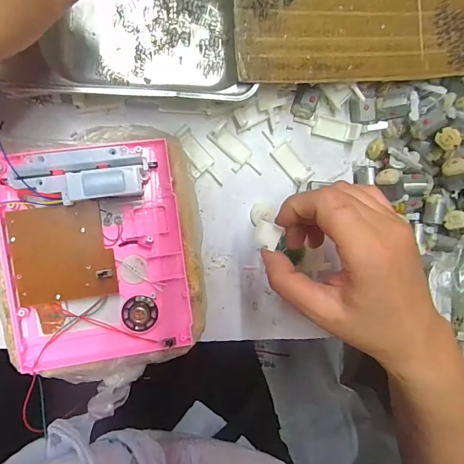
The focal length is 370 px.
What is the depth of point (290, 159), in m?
0.337
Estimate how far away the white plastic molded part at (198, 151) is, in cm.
32.4
